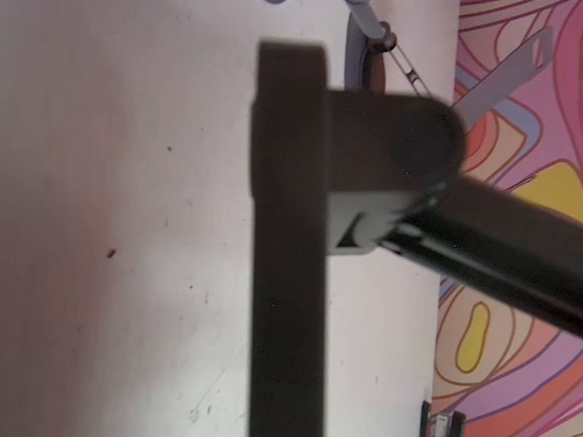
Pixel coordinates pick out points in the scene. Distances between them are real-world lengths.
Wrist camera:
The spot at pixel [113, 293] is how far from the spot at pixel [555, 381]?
68.1 cm.
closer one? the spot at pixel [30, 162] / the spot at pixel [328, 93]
The spot at pixel [328, 93].
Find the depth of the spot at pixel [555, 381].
64.4 cm.
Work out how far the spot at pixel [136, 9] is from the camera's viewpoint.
12.6 cm.
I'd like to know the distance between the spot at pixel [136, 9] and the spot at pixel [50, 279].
6.7 cm.
